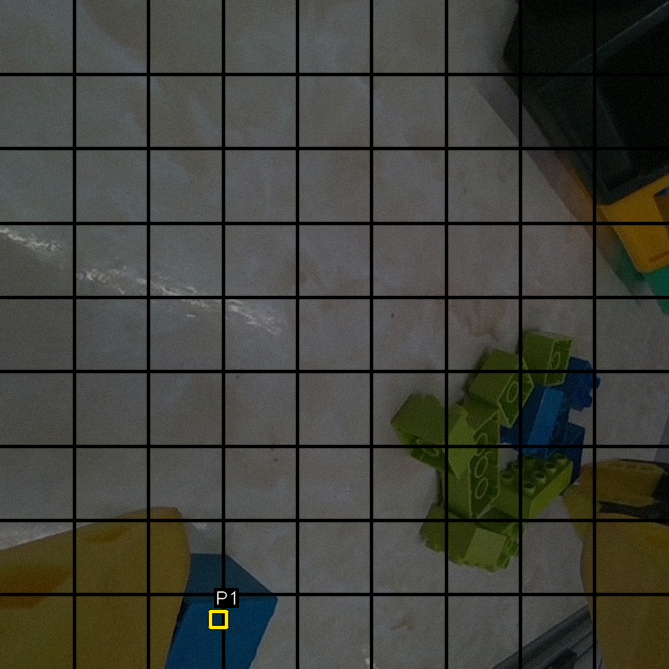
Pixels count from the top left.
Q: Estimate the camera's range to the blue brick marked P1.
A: 0.171m
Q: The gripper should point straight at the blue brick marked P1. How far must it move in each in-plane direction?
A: left by 0.052m and down by 0.082m
